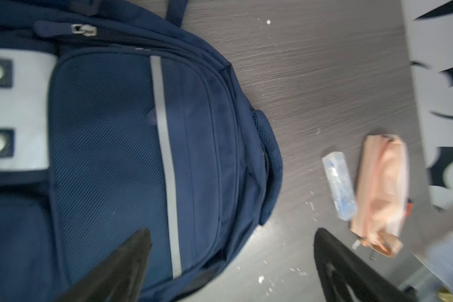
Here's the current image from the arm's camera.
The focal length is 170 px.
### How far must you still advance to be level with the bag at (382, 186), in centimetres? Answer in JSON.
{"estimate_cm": 21.4}

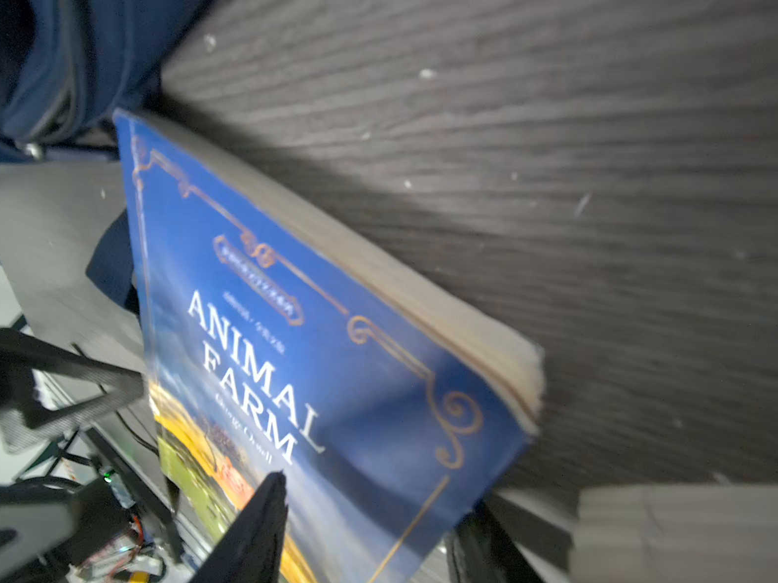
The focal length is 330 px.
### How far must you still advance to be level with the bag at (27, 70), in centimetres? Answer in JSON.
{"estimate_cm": 5.0}

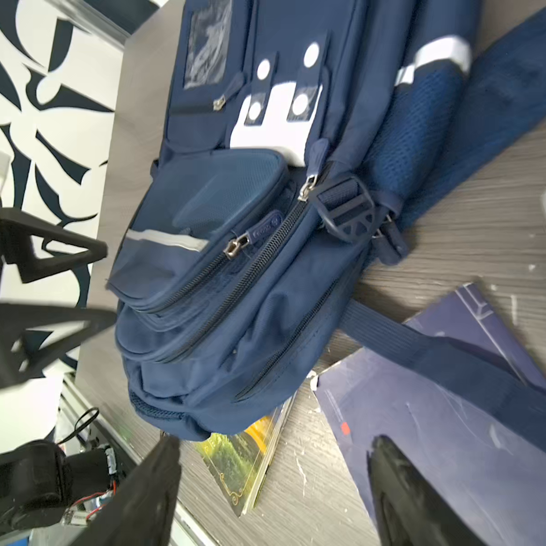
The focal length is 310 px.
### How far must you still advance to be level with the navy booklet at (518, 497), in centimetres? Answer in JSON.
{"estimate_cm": 3.4}

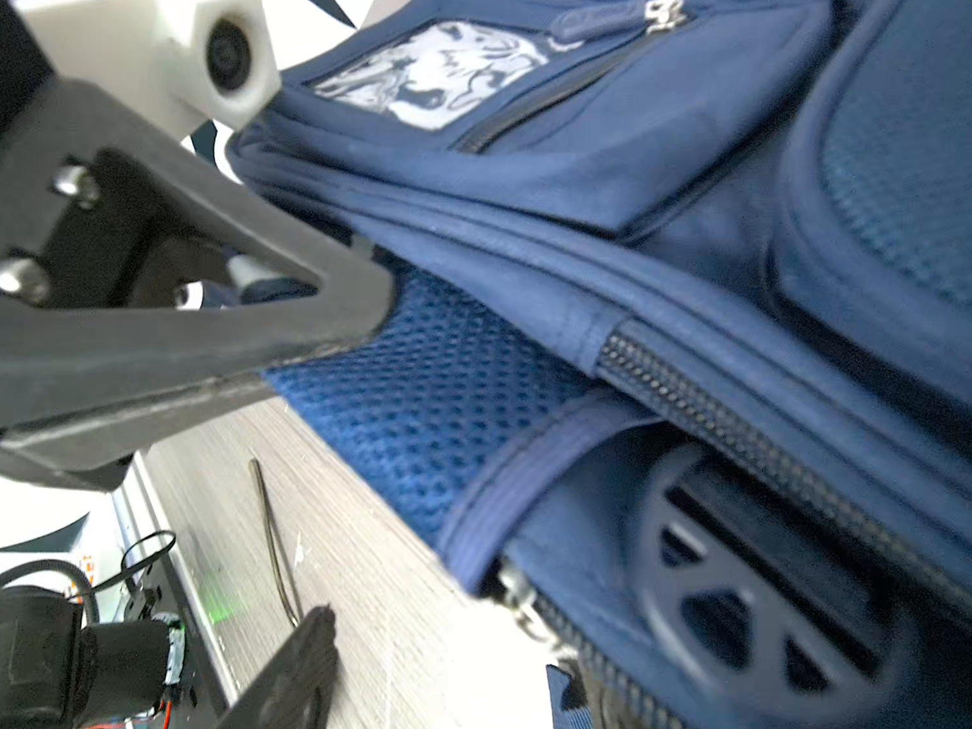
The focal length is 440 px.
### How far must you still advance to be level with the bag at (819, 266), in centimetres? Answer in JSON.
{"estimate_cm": 0.9}

